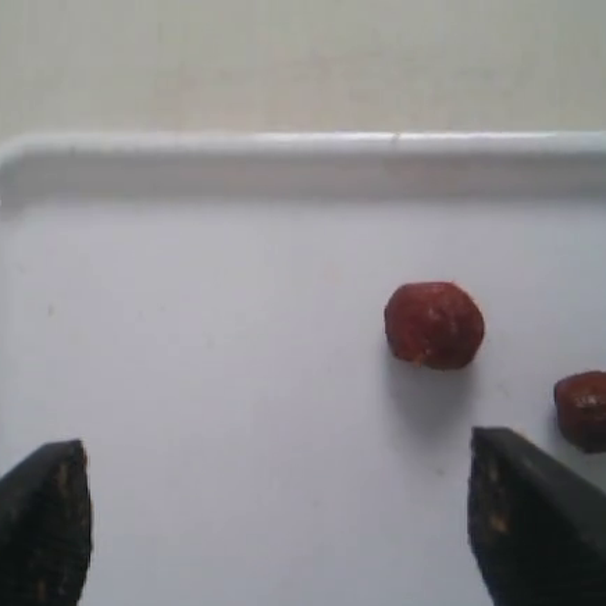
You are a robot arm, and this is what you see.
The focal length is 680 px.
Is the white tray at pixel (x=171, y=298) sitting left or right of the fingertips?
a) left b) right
a) left
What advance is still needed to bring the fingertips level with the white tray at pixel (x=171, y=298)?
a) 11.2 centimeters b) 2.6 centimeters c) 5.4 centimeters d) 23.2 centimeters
a) 11.2 centimeters
